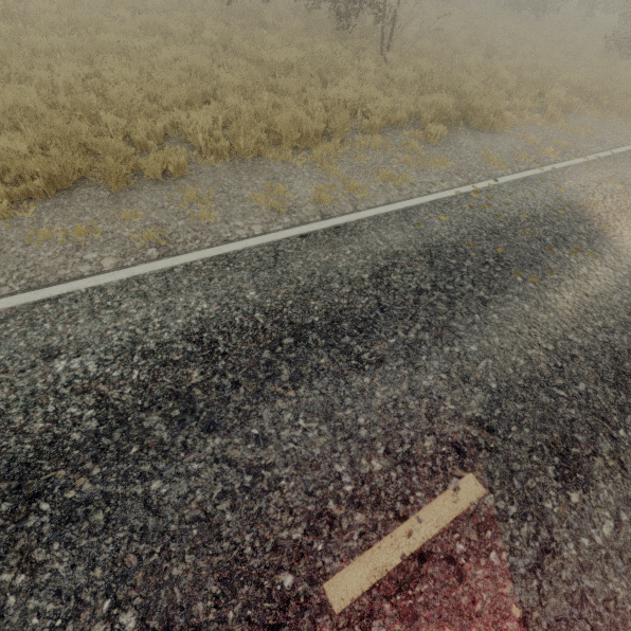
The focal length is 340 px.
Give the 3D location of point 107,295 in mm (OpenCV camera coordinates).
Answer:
(-2262, -214, 3614)

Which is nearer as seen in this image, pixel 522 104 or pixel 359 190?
pixel 359 190

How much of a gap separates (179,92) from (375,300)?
6.09m

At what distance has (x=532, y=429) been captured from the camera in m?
3.30

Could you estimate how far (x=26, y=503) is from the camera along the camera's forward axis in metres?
2.33

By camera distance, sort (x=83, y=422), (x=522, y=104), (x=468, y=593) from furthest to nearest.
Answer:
(x=522, y=104) > (x=83, y=422) > (x=468, y=593)

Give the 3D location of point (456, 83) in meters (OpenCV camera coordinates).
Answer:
(4.17, -6.88, 10.03)

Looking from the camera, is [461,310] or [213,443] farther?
[461,310]

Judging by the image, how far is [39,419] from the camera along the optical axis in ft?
8.83

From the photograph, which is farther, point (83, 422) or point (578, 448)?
point (578, 448)

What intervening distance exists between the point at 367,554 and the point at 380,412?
1.10m

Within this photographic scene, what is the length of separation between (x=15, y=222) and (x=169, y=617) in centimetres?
486

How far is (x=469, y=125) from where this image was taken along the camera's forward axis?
896 cm

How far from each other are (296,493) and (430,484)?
1.10 metres

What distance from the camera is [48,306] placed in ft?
11.2

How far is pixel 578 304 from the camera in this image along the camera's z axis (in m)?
4.58

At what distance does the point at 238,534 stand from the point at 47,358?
2.32m

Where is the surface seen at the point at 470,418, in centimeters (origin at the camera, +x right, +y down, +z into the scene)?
(146, 98, 327)

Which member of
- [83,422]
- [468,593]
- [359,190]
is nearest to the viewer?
[468,593]

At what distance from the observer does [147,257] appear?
13.9ft

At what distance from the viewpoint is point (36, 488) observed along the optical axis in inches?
94.1

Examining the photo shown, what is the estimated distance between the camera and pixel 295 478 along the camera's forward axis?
8.86 feet

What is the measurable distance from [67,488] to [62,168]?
4445 mm
